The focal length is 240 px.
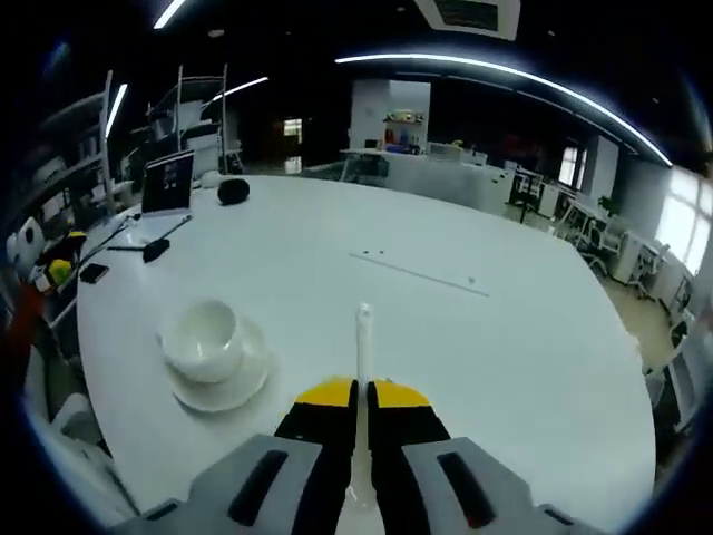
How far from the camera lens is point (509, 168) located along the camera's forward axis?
13.104ft

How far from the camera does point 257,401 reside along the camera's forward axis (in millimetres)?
214

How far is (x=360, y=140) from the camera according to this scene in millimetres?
4927

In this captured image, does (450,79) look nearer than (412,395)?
No

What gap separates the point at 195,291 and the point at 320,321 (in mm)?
254

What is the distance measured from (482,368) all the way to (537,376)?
0.096 meters

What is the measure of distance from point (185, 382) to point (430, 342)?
1.068ft

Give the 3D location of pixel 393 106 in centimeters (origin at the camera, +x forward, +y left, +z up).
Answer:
(325.3, -53.6, 272.8)

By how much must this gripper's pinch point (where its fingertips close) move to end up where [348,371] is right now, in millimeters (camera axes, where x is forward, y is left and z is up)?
(135, 28, -68)

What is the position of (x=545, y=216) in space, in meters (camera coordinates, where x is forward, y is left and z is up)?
(3.838, -3.938, 1.117)

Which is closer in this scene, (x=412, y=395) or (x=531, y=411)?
(x=412, y=395)

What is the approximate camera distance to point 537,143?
343.4cm

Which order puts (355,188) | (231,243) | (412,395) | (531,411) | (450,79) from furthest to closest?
(450,79)
(355,188)
(231,243)
(531,411)
(412,395)

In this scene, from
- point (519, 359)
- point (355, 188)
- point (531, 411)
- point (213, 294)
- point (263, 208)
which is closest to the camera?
point (531, 411)

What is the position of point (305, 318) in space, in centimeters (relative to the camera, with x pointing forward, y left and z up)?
(33.4, 8.2, -7.2)

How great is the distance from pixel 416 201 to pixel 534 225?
144.84 inches

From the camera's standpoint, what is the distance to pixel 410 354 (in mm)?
288

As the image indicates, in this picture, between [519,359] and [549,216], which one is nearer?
[519,359]

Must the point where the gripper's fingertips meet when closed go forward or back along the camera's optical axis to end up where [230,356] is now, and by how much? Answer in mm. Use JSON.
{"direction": "forward", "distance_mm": 72}

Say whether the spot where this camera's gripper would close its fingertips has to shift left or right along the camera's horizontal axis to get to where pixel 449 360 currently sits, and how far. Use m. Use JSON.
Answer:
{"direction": "right", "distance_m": 0.105}

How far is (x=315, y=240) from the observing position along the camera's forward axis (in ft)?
1.789

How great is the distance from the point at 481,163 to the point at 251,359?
5321mm

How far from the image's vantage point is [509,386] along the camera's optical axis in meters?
0.237

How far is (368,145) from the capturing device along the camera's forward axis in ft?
16.078

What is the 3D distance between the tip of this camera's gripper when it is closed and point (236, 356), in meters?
0.174

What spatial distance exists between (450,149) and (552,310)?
268.7 centimetres

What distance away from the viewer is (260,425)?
0.190 meters
